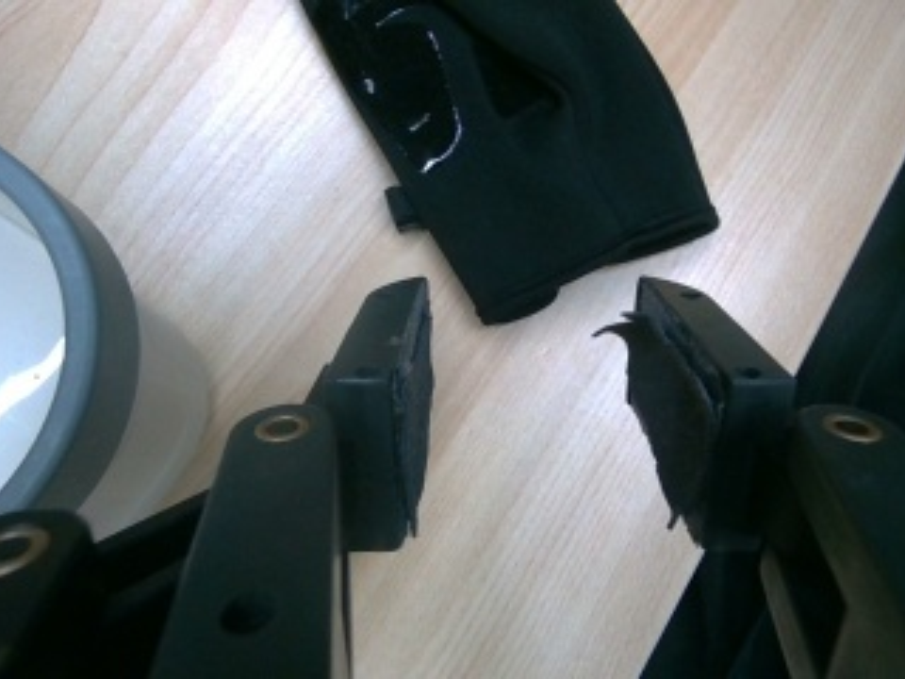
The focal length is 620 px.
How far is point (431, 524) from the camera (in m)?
0.176
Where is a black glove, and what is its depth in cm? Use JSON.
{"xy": [510, 94], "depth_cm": 18.5}
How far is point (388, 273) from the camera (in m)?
0.187
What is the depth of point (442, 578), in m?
0.173
